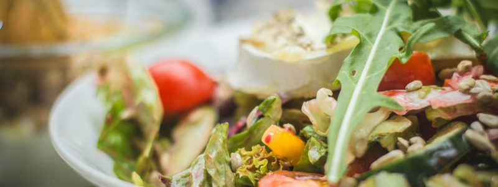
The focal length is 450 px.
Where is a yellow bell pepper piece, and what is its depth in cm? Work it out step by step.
Position in the image: (284, 143)
Edge pixels: (265, 131), (300, 155)
Size in pixels = sqrt((300 - 265)^2 + (155 - 131)^2) = 42 px
True size ≈ 1.3 cm
Depth = focal length * true size / size in pixels = 450 * 1.3 / 42 = 13.9 cm
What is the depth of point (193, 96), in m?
0.216
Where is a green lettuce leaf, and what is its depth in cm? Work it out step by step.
Position in the image: (128, 115)
Edge pixels: (123, 57), (132, 180)
Size in pixels = sqrt((132 - 123)^2 + (180 - 57)^2) = 123 px
True size ≈ 5.3 cm
Depth = focal length * true size / size in pixels = 450 * 5.3 / 123 = 19.4 cm
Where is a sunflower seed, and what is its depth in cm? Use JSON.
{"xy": [387, 158], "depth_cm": 12.0}
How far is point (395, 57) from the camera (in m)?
0.141
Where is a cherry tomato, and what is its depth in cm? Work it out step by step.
Position in the image: (181, 85)
Edge pixels: (149, 71), (211, 98)
Size in pixels = sqrt((211 - 149)^2 + (98 - 71)^2) = 68 px
True size ≈ 3.2 cm
Depth = focal length * true size / size in pixels = 450 * 3.2 / 68 = 21.2 cm
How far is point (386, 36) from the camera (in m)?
0.149
